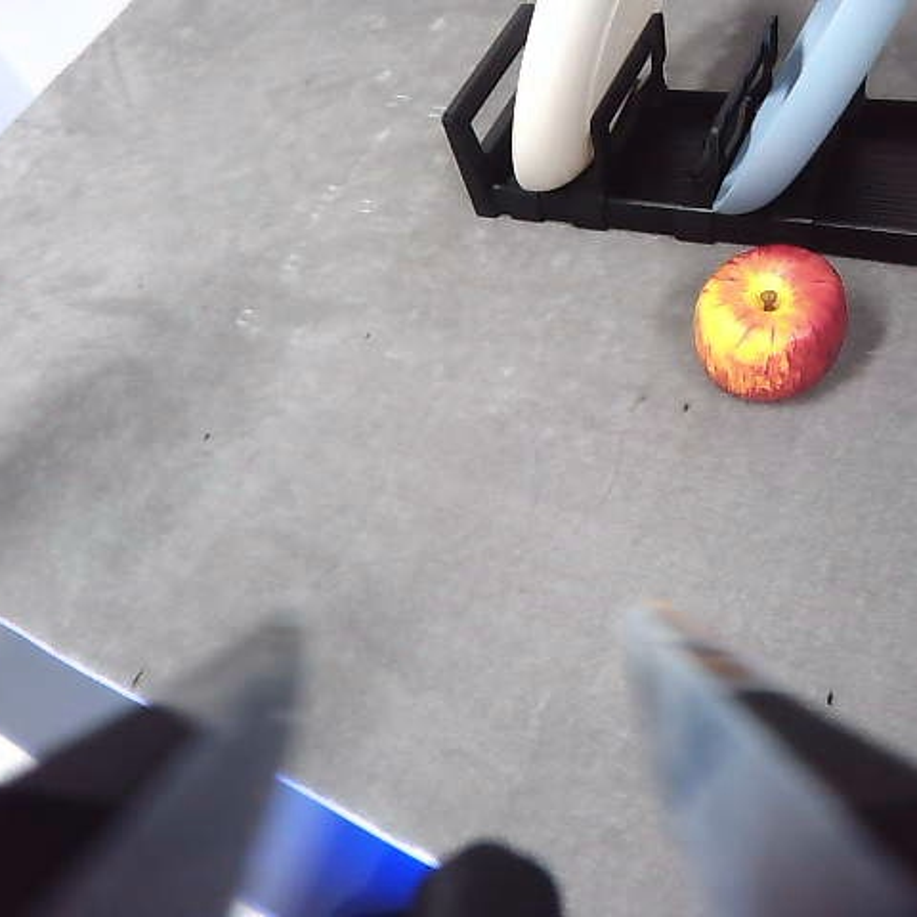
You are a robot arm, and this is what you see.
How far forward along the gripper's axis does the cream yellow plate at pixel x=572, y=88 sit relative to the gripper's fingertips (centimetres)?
approx. 37.4 centimetres
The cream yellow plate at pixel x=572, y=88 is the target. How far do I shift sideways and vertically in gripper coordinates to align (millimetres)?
52 millimetres to the right and 88 millimetres up
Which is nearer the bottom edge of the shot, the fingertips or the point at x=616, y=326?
the fingertips
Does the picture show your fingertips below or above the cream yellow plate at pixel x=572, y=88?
below
